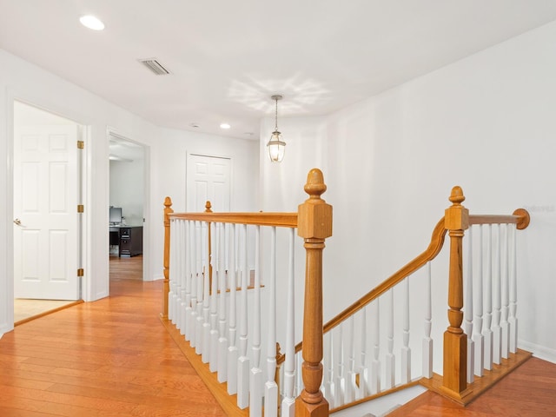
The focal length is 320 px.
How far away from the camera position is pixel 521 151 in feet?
7.85

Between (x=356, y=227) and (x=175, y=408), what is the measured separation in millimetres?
2849

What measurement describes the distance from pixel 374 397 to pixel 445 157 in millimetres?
2116

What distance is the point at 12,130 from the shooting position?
2811mm

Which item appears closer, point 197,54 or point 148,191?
point 197,54

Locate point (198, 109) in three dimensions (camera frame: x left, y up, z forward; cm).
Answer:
(108, 134, 432)

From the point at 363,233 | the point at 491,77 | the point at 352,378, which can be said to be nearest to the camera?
the point at 352,378

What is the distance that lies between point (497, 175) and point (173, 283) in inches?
111

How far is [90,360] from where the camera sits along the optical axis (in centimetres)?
220

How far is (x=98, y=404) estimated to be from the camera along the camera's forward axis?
1699 millimetres

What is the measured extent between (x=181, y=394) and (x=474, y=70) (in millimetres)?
3265

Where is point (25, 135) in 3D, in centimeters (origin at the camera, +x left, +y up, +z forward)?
(295, 85, 372)

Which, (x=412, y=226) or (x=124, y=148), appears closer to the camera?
(x=412, y=226)

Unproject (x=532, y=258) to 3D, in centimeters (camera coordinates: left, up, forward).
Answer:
(-185, -36, 230)

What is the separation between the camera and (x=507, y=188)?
2.47m

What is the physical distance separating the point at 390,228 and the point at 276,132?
1.70 meters

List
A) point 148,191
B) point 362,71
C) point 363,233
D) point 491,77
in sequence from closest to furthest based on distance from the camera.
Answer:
point 491,77 → point 362,71 → point 363,233 → point 148,191

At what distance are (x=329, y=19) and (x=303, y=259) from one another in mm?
2908

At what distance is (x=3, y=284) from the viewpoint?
2.73m

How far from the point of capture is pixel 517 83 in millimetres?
2428

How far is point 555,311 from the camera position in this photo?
7.19 ft

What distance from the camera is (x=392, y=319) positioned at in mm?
1948

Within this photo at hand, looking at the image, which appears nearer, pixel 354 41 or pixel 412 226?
pixel 354 41
